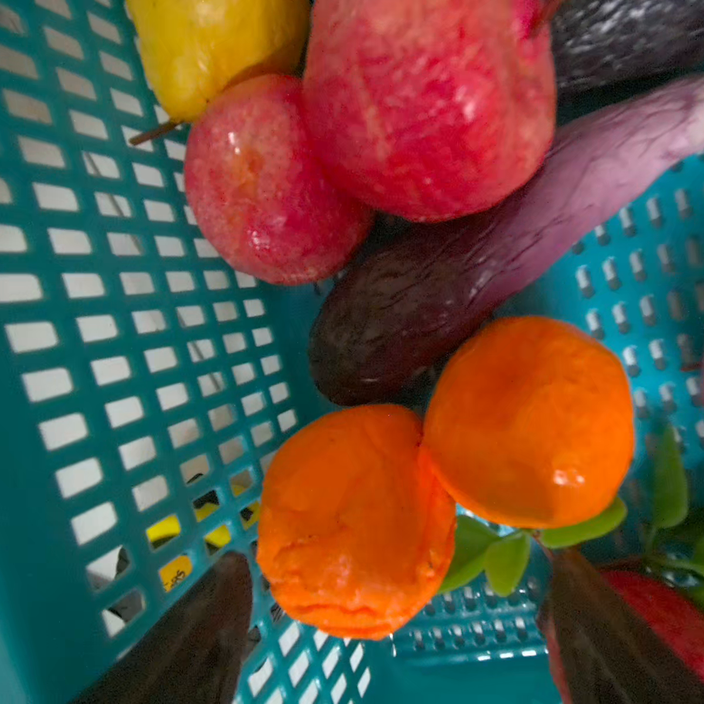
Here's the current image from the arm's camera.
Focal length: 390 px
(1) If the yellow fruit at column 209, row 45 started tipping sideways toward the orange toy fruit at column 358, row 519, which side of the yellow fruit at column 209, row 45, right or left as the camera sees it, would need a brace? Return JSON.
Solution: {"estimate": "right"}
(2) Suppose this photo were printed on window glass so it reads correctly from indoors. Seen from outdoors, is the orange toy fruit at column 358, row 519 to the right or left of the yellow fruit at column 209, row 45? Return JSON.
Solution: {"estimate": "left"}
